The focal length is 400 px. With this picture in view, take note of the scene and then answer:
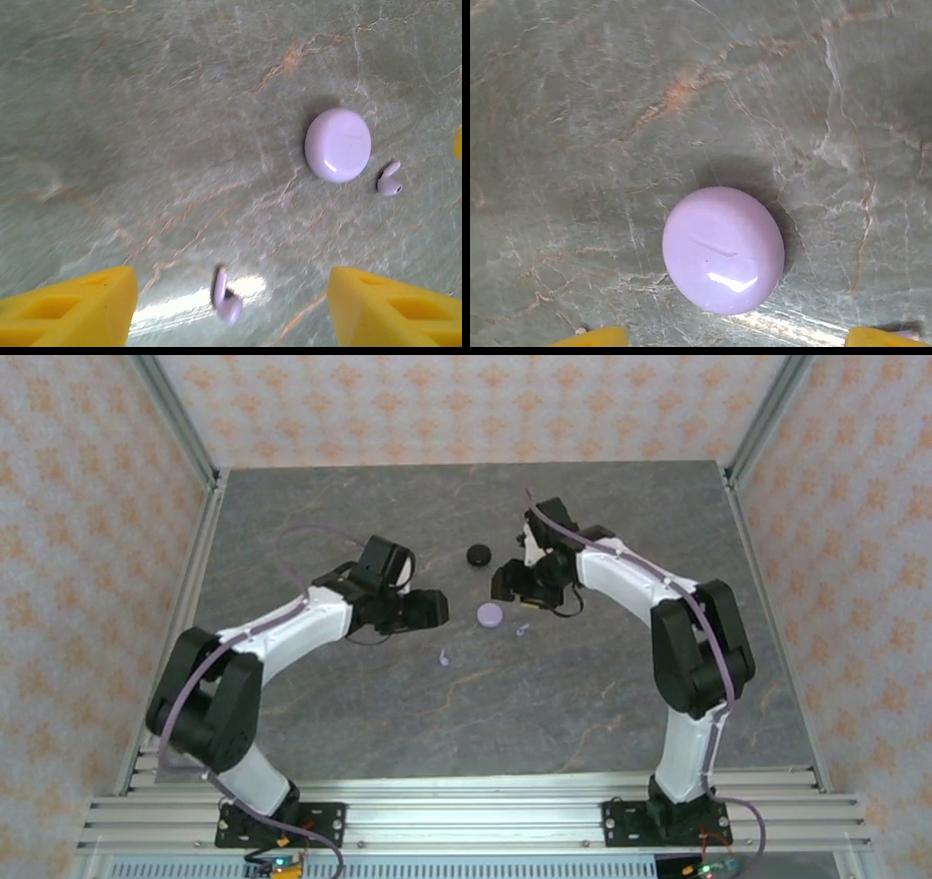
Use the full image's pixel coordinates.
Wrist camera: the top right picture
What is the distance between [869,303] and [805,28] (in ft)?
0.325

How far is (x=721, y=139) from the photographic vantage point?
157 mm

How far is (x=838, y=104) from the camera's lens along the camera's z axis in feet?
0.432

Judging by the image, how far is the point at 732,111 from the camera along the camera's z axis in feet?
0.502

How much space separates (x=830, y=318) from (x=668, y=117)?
0.338 feet

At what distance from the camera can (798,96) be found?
0.139m

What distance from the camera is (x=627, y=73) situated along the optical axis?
0.176 metres

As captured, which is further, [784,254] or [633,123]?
[633,123]

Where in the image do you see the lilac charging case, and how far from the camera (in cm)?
(724, 250), 13.9 cm

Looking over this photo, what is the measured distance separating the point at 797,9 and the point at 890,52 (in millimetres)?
35

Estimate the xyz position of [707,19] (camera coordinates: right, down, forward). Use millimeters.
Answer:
(3, -58, 153)

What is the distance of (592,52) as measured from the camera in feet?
0.606

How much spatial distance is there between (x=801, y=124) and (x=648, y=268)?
9.9 cm

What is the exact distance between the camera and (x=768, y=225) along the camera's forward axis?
0.451ft

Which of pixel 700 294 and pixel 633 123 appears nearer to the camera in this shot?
pixel 700 294

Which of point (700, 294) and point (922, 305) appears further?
point (700, 294)

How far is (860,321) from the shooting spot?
0.138 meters

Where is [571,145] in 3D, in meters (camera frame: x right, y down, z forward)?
(-0.063, -0.013, 0.201)
